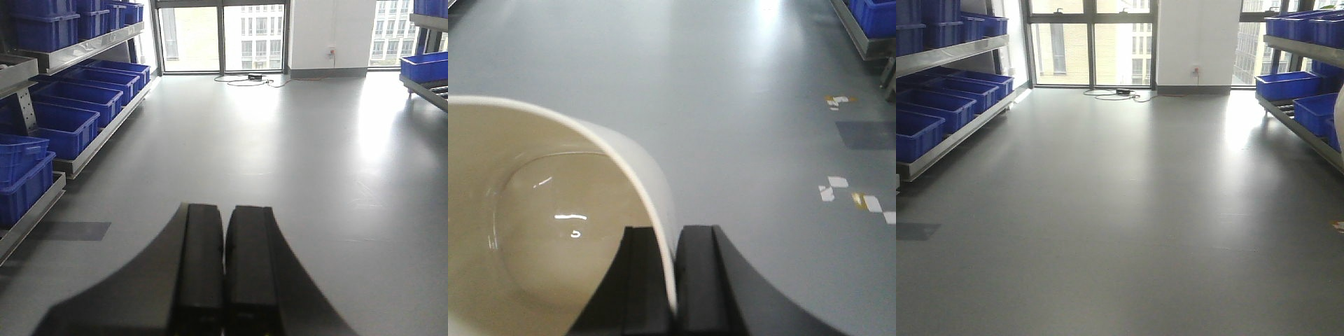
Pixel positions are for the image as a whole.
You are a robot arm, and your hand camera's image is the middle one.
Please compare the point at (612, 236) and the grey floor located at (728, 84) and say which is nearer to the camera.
the point at (612, 236)
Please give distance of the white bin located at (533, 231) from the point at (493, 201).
25 millimeters
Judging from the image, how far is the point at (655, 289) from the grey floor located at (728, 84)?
1784 millimeters
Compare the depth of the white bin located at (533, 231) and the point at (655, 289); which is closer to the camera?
the point at (655, 289)
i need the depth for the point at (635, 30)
2220 millimeters
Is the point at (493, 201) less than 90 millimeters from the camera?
no
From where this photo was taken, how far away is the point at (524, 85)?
1851 millimeters
